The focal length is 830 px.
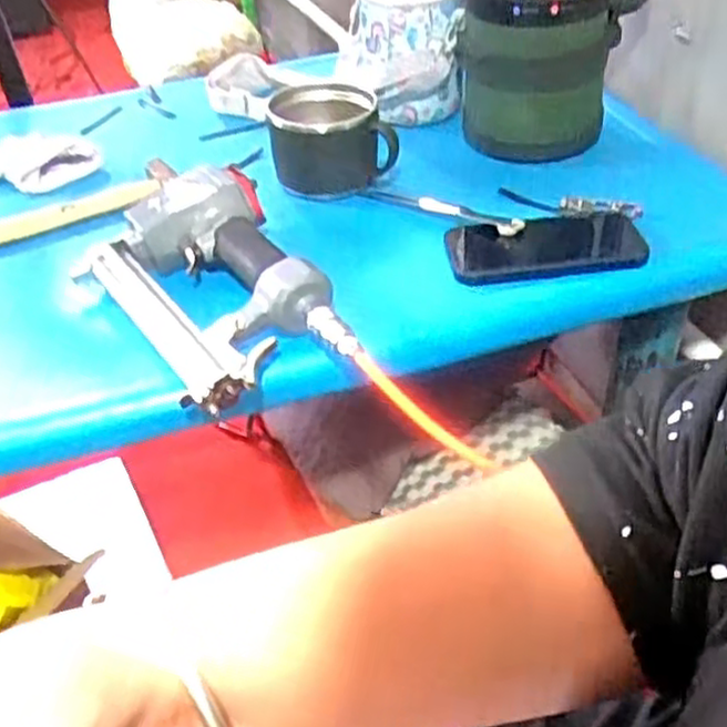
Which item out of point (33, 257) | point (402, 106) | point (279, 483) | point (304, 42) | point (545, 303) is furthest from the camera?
point (304, 42)

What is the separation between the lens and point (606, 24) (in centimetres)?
82.9

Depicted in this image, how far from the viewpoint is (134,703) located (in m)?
0.206

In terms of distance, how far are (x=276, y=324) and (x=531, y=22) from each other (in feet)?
1.292

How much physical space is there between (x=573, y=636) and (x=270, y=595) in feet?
0.339

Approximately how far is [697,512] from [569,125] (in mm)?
682

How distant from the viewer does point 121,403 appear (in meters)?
0.605

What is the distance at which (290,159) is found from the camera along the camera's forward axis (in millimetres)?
827

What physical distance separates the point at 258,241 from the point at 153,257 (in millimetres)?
100

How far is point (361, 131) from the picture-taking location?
0.818 metres

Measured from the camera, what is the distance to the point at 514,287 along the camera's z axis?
692 mm

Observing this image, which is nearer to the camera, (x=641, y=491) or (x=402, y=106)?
(x=641, y=491)

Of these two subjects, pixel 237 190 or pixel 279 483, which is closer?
pixel 237 190

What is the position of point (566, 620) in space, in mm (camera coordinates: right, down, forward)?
(67, 85, 271)

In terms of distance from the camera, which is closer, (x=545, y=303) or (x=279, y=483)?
(x=545, y=303)

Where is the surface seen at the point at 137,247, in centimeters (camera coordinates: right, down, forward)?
(-18.9, -9.7, 70.9)

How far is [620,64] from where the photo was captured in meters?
0.943

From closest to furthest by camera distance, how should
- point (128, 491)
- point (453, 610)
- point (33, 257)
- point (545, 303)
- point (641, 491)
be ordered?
1. point (453, 610)
2. point (641, 491)
3. point (545, 303)
4. point (33, 257)
5. point (128, 491)

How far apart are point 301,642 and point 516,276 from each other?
0.506 metres

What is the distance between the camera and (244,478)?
1.256 m

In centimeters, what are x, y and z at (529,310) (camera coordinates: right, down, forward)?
(13.6, -4.3, 68.3)

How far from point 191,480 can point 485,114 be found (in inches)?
27.18

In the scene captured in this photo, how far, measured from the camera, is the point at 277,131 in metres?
0.814
